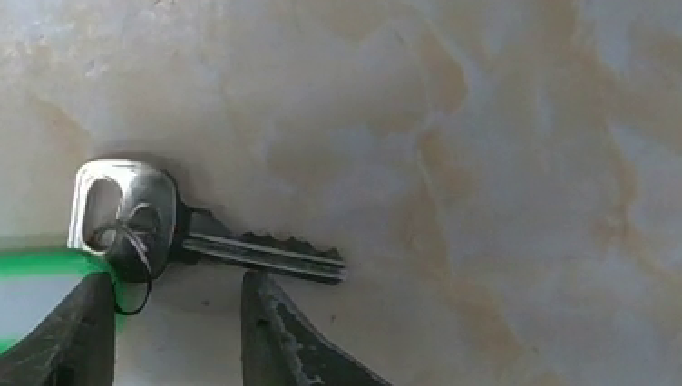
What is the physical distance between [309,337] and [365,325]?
0.154 feet

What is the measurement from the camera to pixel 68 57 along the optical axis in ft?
0.457

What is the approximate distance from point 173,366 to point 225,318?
0.015 meters

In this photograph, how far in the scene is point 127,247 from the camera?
145mm

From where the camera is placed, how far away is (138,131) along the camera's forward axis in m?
0.144

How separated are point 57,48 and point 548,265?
100 mm

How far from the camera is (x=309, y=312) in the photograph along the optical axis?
0.153m

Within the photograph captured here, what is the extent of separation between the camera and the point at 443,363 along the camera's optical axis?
6.19 inches

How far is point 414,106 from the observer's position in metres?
0.145

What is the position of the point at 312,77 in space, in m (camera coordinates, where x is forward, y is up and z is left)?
(0.143, 0.021, 0.006)

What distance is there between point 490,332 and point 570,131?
4.0cm

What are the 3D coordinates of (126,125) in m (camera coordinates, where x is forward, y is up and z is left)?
(0.143, 0.013, 0.040)

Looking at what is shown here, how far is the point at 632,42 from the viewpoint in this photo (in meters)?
0.145

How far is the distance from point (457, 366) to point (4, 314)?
0.090m

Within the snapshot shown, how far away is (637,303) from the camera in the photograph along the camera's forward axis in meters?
0.156

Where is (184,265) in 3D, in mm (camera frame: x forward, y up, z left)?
(150, -14, 31)

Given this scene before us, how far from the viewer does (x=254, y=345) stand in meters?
0.123

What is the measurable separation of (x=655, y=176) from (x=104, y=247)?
0.101 meters
